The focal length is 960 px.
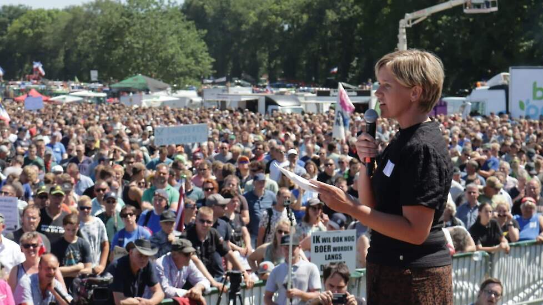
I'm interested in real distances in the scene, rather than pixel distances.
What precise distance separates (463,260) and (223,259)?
225 cm

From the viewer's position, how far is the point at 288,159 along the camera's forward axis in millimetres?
14672

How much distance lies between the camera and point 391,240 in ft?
10.0

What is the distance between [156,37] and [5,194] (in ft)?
218

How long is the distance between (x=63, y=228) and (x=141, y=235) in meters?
0.73

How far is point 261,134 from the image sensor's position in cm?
2275

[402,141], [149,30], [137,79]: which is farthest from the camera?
[149,30]

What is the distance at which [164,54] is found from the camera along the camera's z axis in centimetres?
7669

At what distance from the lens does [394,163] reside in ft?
9.88

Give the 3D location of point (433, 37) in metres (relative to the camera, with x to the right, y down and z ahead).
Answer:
(10.93, -7.78, 64.56)

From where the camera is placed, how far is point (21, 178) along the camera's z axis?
506 inches

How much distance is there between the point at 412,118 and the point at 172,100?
183 feet

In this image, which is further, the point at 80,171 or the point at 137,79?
the point at 137,79

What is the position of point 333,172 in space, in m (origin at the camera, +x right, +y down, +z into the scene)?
(0.92, 0.30, 14.14)

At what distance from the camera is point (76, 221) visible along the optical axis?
854cm

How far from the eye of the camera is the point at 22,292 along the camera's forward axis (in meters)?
7.27

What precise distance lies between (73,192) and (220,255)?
3.14 m

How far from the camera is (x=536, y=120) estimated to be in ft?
103

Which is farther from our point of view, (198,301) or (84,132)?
(84,132)

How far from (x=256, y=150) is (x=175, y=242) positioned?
8.91 m

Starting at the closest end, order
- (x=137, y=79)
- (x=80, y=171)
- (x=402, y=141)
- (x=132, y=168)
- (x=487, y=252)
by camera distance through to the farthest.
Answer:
(x=402, y=141) → (x=487, y=252) → (x=132, y=168) → (x=80, y=171) → (x=137, y=79)

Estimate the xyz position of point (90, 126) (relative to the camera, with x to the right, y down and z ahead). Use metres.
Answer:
(-4.69, -0.67, 24.72)

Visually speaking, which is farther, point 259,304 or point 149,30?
point 149,30
